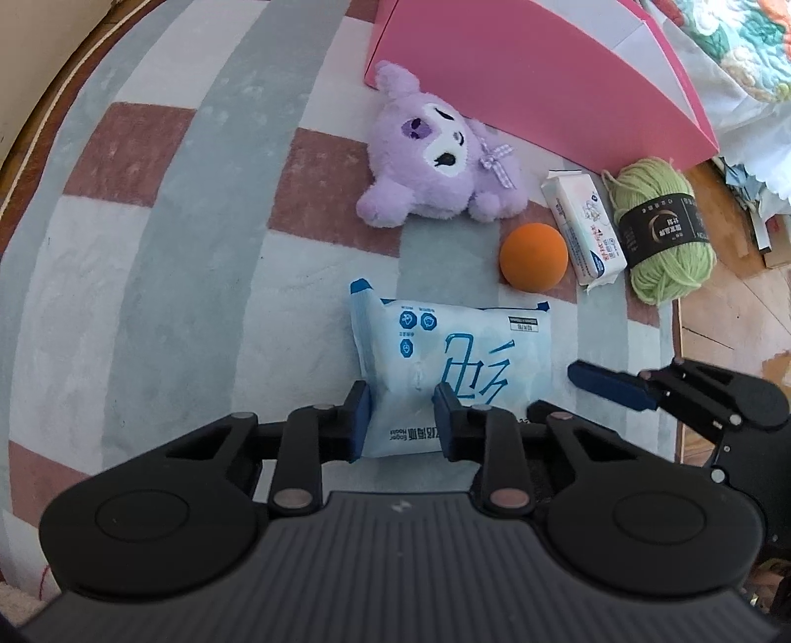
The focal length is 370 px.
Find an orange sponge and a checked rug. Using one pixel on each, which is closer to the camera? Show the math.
Orange sponge: at (533, 254), depth ≈ 19.5 cm
Checked rug: at (198, 277), depth ≈ 15.8 cm
Comparison: 15.8 < 19.5
Answer: checked rug
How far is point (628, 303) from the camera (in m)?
0.264
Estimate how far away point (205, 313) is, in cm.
15.6
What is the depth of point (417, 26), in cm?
16.3
